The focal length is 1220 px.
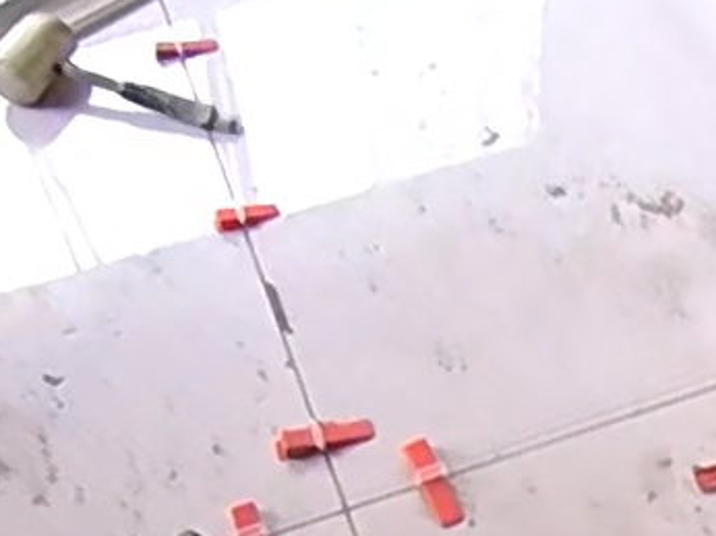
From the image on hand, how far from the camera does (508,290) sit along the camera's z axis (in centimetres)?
121.5

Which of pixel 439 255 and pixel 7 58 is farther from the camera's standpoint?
pixel 7 58

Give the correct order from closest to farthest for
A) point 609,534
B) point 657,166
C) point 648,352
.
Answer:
point 609,534 → point 648,352 → point 657,166

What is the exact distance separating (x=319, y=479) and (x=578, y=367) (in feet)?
0.871

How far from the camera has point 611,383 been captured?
3.686 feet

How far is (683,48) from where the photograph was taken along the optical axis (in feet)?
4.992

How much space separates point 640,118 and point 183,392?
26.75 inches

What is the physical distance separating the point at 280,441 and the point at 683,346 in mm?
391

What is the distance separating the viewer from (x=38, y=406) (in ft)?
3.935

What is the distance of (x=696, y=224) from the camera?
1275 mm

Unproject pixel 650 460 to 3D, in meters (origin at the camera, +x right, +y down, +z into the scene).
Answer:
(0.261, 0.172, 1.072)

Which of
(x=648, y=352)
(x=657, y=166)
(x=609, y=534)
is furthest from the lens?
(x=657, y=166)

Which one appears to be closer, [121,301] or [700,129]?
[121,301]

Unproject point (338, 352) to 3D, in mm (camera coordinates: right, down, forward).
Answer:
(-19, 83, 1195)

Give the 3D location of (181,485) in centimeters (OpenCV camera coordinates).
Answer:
(-15.7, 19.3, 108.8)

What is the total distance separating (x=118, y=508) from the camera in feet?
3.556

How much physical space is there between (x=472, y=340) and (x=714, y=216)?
1.031ft

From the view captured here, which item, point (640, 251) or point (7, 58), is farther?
point (7, 58)

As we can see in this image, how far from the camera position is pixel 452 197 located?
1309 mm

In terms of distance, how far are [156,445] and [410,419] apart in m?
0.232

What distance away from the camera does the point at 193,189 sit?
1502 mm

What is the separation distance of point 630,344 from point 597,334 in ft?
0.109

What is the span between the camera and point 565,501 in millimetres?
1060
